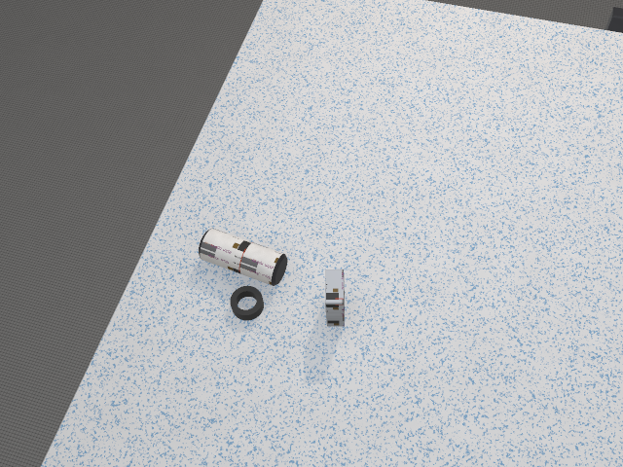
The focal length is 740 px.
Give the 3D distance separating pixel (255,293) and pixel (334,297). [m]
0.144 metres
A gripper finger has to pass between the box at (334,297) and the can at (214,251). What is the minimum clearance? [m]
0.076 metres
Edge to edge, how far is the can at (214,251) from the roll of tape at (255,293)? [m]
0.013 metres
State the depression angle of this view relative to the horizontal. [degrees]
59 degrees
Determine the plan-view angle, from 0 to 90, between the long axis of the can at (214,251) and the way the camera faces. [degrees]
62 degrees
